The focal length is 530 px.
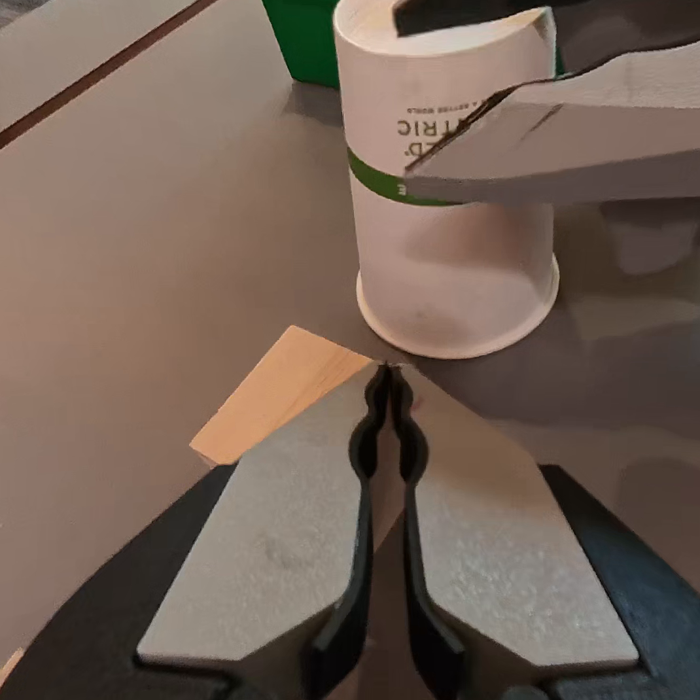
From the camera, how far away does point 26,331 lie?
28.1 centimetres

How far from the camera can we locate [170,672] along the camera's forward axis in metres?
0.061

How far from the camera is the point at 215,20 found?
462mm

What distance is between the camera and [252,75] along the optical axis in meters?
0.397

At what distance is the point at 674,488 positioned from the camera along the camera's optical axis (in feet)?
0.540

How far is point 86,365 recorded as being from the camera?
10.12 inches

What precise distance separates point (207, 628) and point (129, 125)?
0.388m

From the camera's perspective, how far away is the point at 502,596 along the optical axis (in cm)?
6.7

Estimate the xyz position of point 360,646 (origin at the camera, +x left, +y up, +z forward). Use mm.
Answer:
(-2, -45, 74)

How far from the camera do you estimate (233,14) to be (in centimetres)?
46.3

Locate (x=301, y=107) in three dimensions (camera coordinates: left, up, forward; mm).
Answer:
(26, 147, 359)

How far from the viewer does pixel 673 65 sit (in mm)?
96

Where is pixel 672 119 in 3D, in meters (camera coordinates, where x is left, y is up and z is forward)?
(-0.056, 0.039, 0.092)
